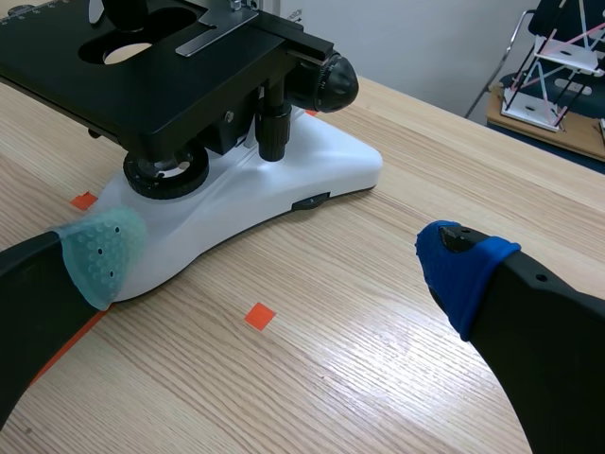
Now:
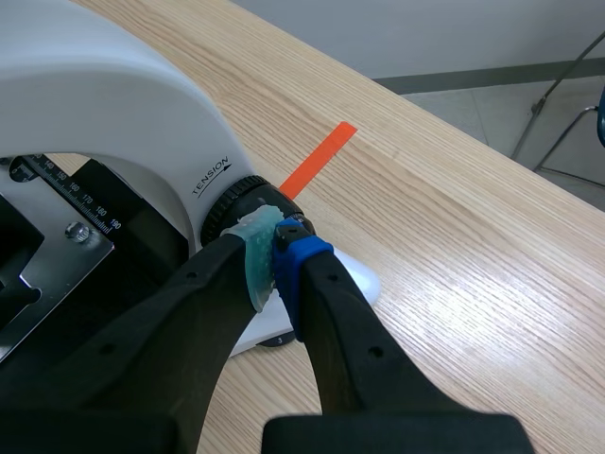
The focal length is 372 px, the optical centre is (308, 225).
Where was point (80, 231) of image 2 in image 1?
[236, 2]
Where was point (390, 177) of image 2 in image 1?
[367, 118]
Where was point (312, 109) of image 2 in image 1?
hidden
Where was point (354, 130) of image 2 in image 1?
hidden
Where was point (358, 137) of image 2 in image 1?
hidden
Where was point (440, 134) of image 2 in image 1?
[396, 97]
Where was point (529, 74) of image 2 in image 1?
hidden
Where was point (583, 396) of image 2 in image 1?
[532, 233]
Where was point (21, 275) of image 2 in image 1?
[198, 21]
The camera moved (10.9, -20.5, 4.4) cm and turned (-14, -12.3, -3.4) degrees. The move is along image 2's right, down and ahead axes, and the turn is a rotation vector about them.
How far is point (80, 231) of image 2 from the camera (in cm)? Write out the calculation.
Same point in image 1: (236, 2)
Lens distortion: small
Without the rotation = (236, 2) rotated by (14, 12.3, 3.4) degrees = (330, -143)
Disparity in y = -143 - 231 = -374 px
Pixels from centre = -143 - 225 = -368 px
Depth = (focal length × move down - pixels from centre × move ahead) / disparity = (372 × (-20.5) - (-368) × 4.4) / (-374) = (-7626 - (-1619.2)) / (-374) = -6006.8 / (-374) = 16.1 cm
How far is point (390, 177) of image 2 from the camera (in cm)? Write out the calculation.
Same point in image 1: (367, 118)
Lens distortion: small
Without the rotation = (367, 118) rotated by (14, 12.3, 3.4) degrees = (476, 5)
Disparity in y = 5 - 177 = -172 px
Pixels from centre = 5 - 225 = -220 px
Depth = (focal length × move down - pixels from centre × move ahead) / disparity = (372 × (-20.5) - (-220) × 4.4) / (-172) = (-7626 - (-968)) / (-172) = -6658 / (-172) = 38.7 cm
